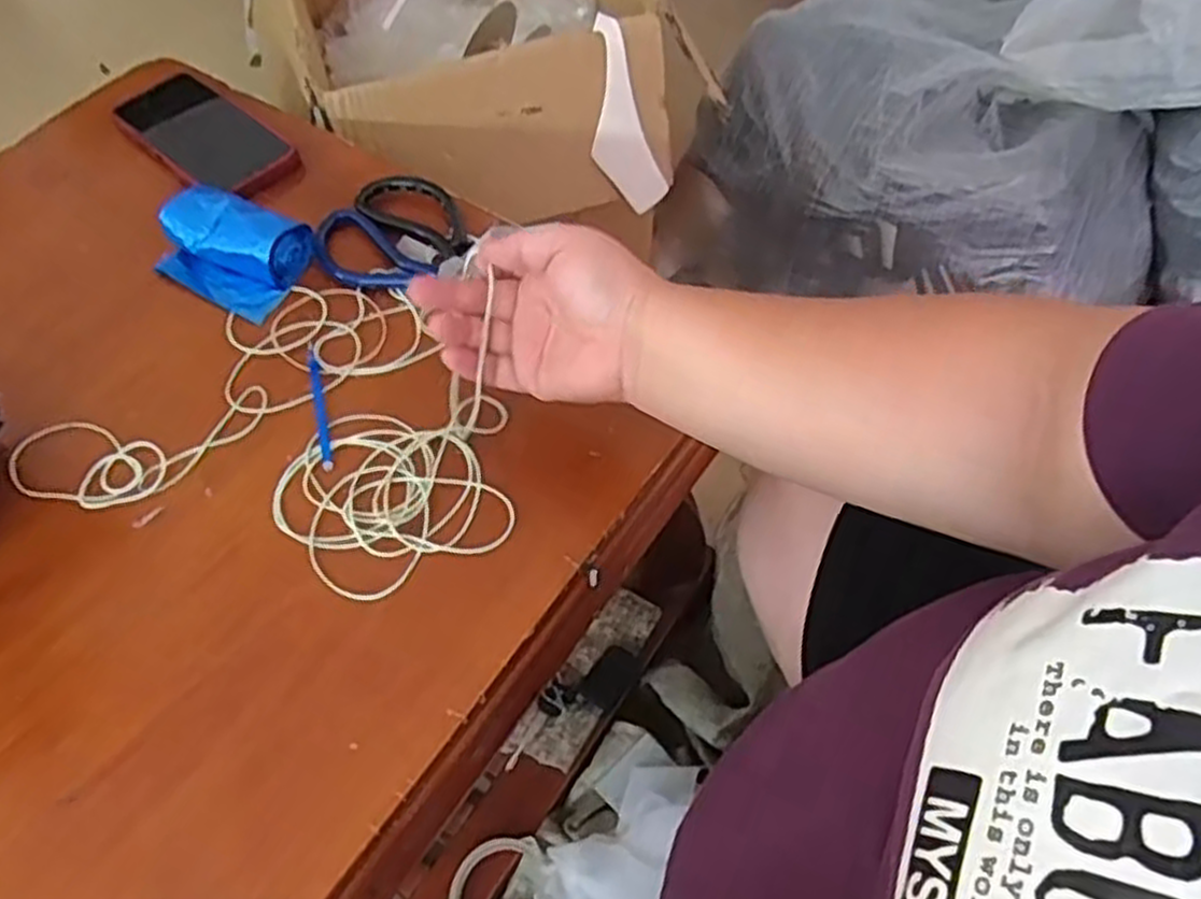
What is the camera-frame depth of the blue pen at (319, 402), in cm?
54.1
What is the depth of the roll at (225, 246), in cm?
60.2
